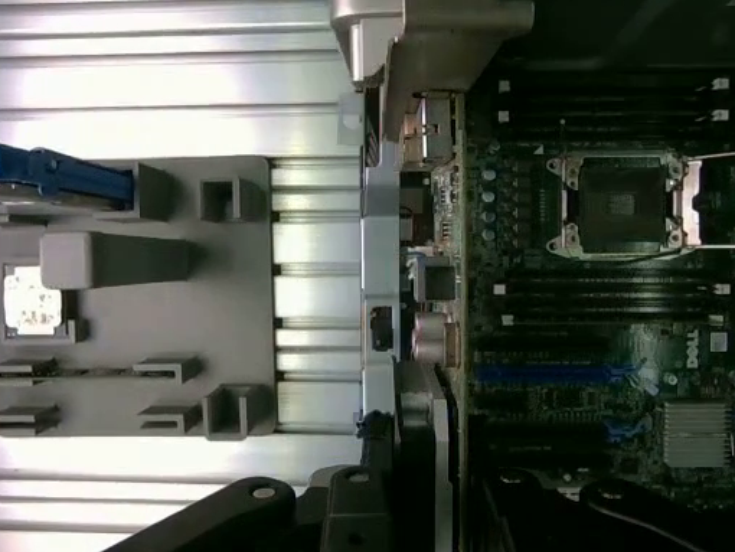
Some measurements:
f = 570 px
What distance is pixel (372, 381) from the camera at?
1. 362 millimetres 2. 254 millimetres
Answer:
2
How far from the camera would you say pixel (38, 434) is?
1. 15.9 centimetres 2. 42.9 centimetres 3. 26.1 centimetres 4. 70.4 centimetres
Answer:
2
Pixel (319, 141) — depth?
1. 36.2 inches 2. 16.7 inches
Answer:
2
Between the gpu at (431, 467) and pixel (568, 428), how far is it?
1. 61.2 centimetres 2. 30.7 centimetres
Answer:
2
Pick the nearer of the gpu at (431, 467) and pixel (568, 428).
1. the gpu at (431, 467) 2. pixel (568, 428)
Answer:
1
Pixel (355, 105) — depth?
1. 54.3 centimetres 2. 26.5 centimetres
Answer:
2
